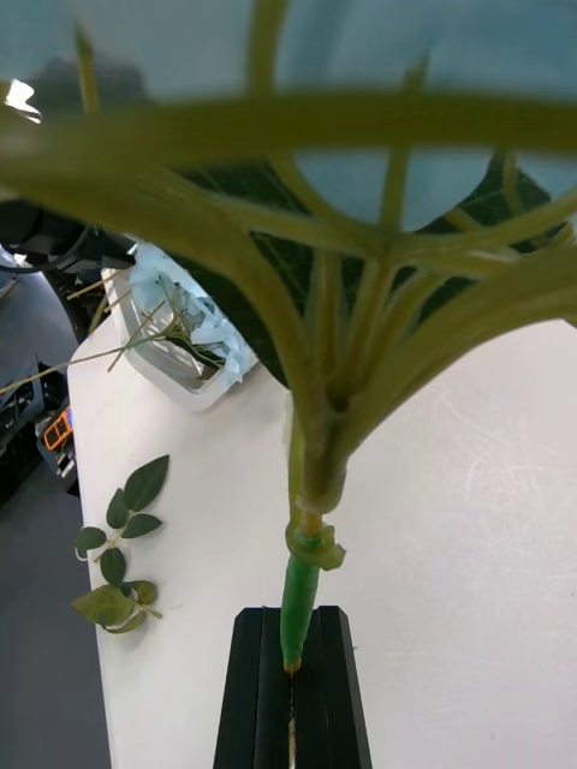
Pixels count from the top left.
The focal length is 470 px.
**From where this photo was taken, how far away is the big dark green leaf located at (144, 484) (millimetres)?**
Maybe 567 millimetres.

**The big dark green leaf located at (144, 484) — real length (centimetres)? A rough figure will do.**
Roughly 7 centimetres.

